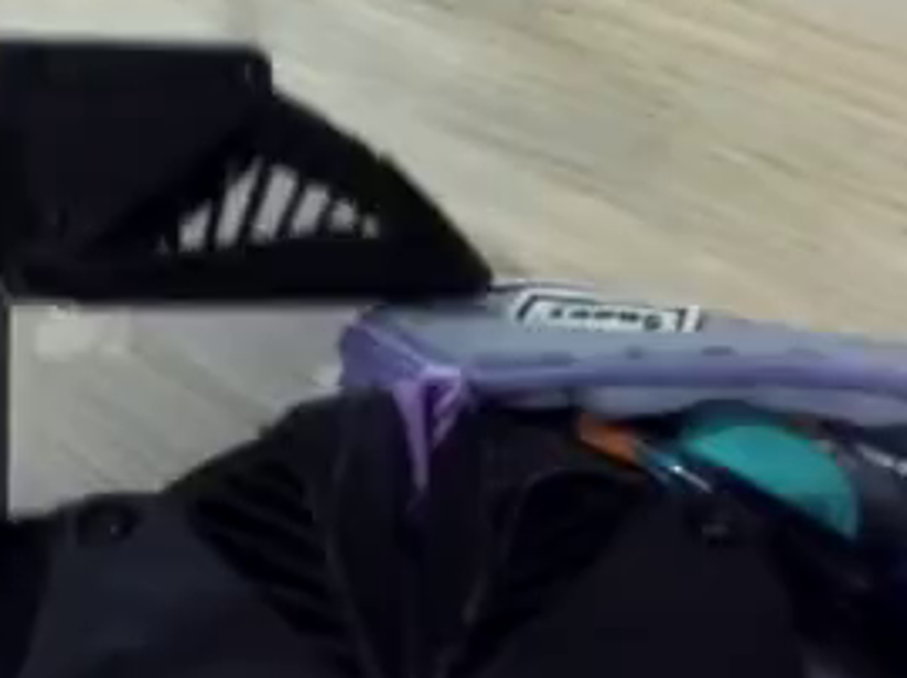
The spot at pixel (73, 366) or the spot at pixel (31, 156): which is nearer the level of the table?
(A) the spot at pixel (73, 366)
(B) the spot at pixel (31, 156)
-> (A) the spot at pixel (73, 366)
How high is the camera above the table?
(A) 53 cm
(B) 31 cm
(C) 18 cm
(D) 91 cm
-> (B) 31 cm
